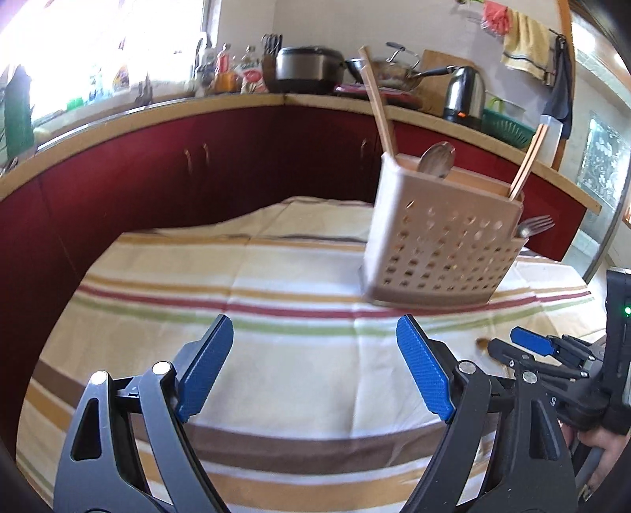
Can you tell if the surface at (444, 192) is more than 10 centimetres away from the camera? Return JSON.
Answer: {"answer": true}
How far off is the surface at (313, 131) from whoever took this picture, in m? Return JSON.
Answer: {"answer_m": 0.759}
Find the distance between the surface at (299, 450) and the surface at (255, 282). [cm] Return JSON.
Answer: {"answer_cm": 18.1}
